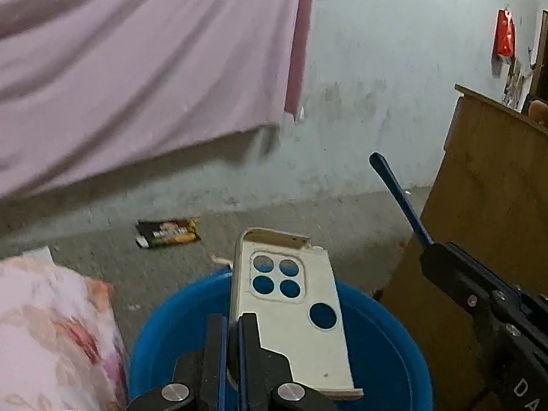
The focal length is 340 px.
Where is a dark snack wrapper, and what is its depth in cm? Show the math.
Location: (167, 232)
Endpoints: (135, 236), (197, 230)
Apparent size = sqrt((197 - 135)^2 + (236 - 230)^2) = 62 px
Actual size: about 22.4 cm
Depth = focal length * actual size / apparent size = 340 * 22.4 / 62 = 122.8 cm
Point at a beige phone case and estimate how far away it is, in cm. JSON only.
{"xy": [292, 307], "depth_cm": 13.9}
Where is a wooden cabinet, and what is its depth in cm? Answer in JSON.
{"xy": [505, 224], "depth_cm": 51.9}
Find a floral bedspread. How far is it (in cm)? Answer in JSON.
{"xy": [2, 335], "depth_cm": 20.1}
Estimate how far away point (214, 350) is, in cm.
10.0
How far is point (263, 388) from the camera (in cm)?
8.4
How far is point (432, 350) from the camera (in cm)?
70.1
